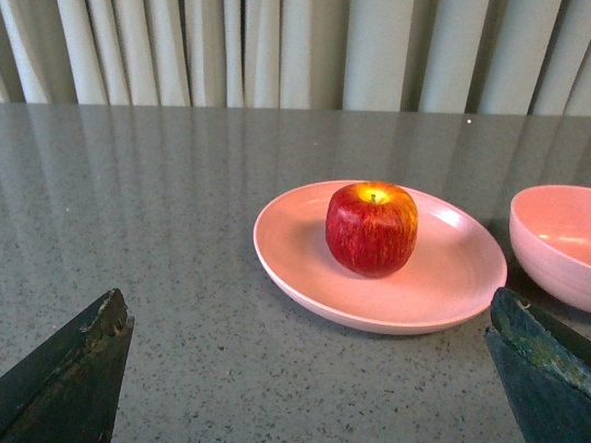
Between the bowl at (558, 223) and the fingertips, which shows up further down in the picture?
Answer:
the fingertips
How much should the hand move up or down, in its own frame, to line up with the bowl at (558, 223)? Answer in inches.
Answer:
5.2 down
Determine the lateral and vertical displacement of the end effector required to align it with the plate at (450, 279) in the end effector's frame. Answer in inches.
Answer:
5.5 right, 6.0 down
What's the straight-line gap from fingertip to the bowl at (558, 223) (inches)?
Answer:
14.5
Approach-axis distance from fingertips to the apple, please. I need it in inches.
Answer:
7.2
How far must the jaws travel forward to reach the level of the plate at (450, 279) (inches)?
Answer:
7.3
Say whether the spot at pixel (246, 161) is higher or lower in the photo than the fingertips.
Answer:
higher
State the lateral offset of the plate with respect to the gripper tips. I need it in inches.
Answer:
5.5 right
